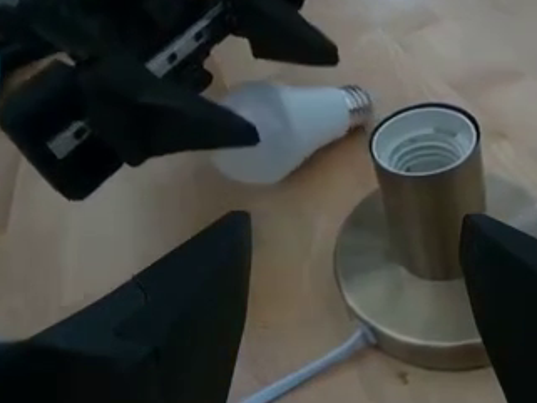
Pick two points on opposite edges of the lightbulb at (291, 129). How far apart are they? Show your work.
True span ≈ 4.9 cm
Edges: (290, 173), (294, 85)
Span in the image = sqrt((294 - 290)^2 + (173 - 85)^2) = 88 px
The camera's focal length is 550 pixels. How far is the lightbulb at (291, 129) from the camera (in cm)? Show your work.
Depth = focal length * true span / span in the image = 550 * 4.9 / 88 = 30.6 cm
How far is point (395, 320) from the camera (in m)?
0.220
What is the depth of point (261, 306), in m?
0.259
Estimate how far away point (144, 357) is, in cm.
5.6
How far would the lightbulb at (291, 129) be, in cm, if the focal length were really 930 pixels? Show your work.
Depth = focal length * true span / span in the image = 930 * 4.9 / 88 = 51.8 cm
